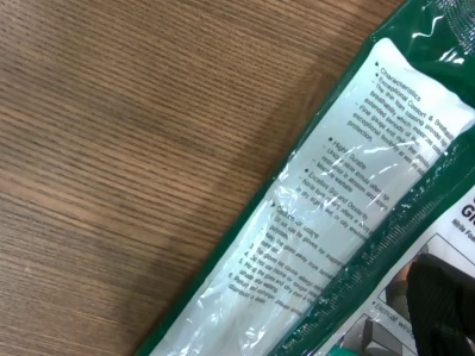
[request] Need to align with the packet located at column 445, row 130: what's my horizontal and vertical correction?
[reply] 3.8 inches to the right / 0.4 inches up
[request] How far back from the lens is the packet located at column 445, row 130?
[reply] Roughly 6.0 inches
